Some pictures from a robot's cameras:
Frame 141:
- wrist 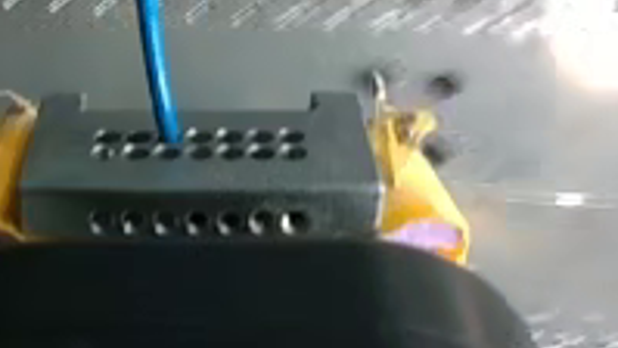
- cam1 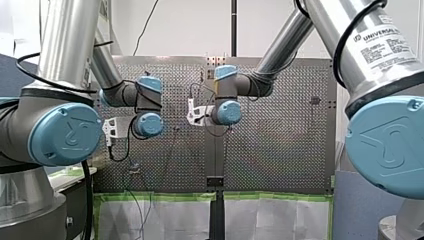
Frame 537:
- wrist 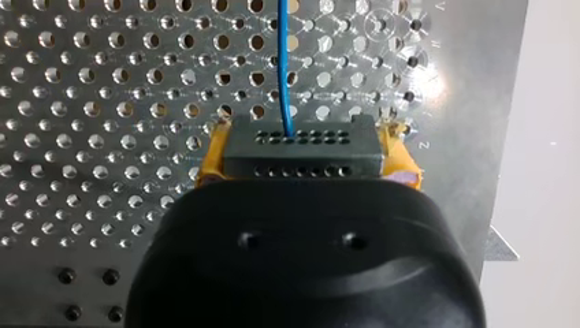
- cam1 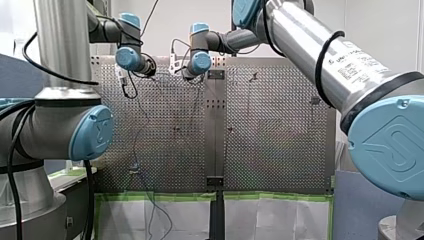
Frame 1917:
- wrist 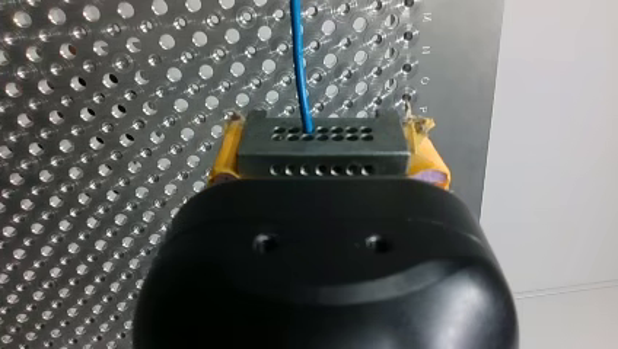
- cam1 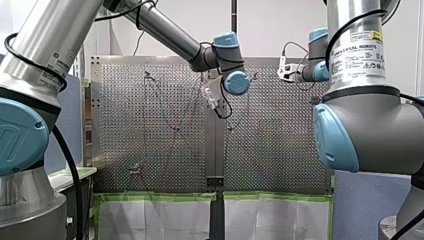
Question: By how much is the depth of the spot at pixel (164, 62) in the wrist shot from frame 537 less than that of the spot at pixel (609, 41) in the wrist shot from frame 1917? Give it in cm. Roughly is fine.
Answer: 77 centimetres

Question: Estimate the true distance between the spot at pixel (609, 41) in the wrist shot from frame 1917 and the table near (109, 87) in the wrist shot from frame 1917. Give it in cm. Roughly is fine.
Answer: Around 113 centimetres

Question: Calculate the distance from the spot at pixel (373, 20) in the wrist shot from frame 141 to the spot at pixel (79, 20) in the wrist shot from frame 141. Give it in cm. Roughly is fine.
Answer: Around 13 centimetres

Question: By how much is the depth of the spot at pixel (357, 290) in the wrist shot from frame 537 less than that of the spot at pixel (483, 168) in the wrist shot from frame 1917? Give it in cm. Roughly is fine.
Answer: 26 centimetres

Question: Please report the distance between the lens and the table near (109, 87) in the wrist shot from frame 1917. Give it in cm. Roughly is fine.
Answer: Around 28 centimetres

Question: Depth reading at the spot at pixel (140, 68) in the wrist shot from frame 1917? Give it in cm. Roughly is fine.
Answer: Around 28 centimetres

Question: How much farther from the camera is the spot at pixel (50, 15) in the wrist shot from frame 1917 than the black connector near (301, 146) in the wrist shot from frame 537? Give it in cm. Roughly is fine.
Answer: 14 centimetres

